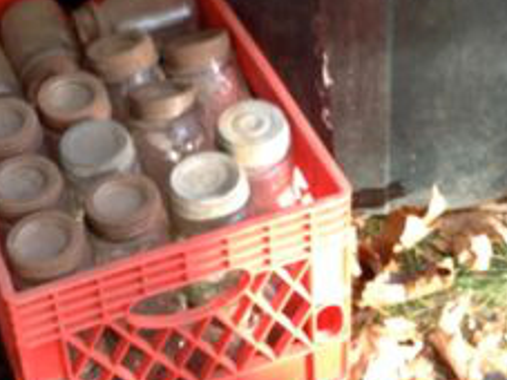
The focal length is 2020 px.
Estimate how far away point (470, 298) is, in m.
2.238
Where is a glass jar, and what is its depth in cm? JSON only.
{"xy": [139, 10], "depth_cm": 227.5}
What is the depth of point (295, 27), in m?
2.148
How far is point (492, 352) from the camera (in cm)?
218.5
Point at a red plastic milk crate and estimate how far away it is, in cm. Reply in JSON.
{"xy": [97, 311], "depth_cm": 195.2}
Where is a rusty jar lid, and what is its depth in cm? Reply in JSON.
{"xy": [206, 186], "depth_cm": 202.3}
